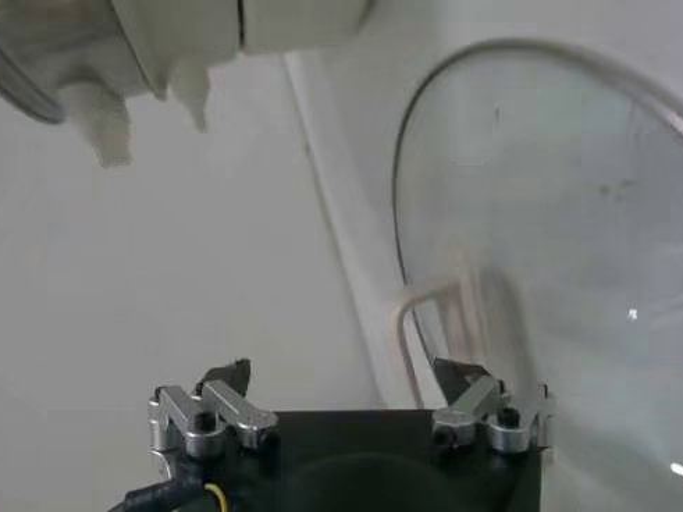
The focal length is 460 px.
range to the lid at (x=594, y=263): 18.6 centimeters
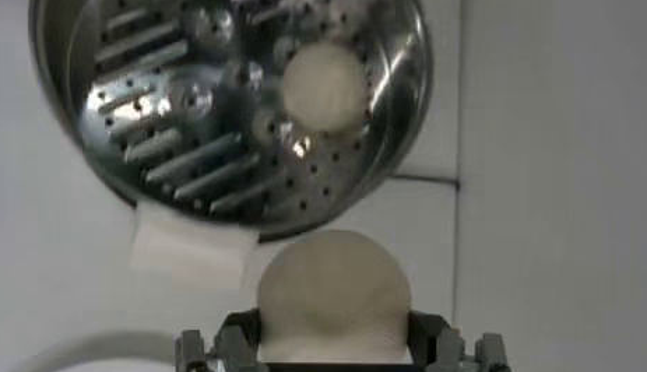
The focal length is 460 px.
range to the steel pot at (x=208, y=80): 40.5 centimeters
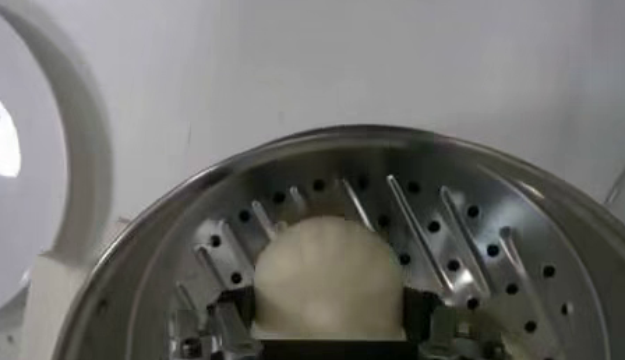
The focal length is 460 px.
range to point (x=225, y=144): 40.3 centimeters
